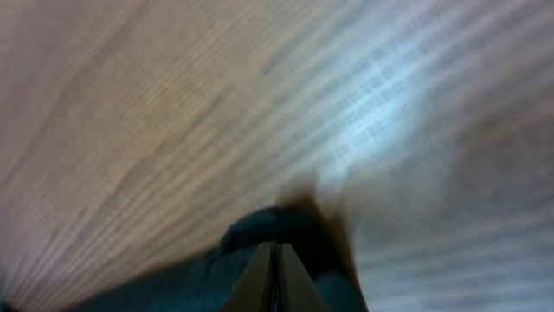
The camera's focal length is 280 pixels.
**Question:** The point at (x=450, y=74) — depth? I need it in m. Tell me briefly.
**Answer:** About 0.117 m.

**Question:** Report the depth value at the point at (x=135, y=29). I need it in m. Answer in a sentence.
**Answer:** I'd say 0.198 m.

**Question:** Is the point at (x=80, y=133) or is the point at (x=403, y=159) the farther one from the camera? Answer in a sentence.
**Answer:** The point at (x=80, y=133) lies farther out.

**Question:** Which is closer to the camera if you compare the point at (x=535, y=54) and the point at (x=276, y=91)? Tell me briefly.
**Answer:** Going with the point at (x=535, y=54).

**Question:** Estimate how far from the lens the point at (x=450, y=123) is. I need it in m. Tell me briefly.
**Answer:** Looks like 0.119 m.

